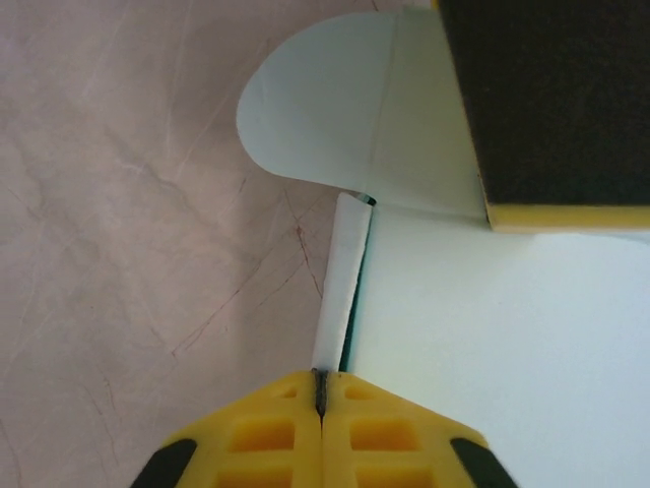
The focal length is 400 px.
Prompt: What distance separates pixel (x=185, y=43) from the camera? Answer in a sentence.
Response: It's 12.5 centimetres away.

Prompt: What distance separates the paper box at pixel (x=508, y=347) from the camera? Answer in a sentence.
Response: It's 12.2 centimetres away.

Prompt: What distance separates pixel (x=274, y=439) from the camera? Answer in a sentence.
Response: It's 7.2 centimetres away.

Prompt: What distance separates pixel (x=251, y=137) from the camera? Answer in a sentence.
Response: It's 11.8 centimetres away.

Prompt: What distance separates pixel (x=340, y=311) from the camera? Answer in a sentence.
Response: It's 12.4 centimetres away.

Prompt: What distance separates pixel (x=581, y=269) from the camera? Answer in a sentence.
Response: It's 11.8 centimetres away.

Prompt: Quick sanity check: pixel (x=40, y=250) more than 20 centimetres out from the camera? Write 1 for yes and 0 for no.
Response: 0

Prompt: How far apart are pixel (x=185, y=43) and the paper box at pixel (x=508, y=347) in real space, point to point? Tell me briefly.
Response: Estimated: 13.9 centimetres.

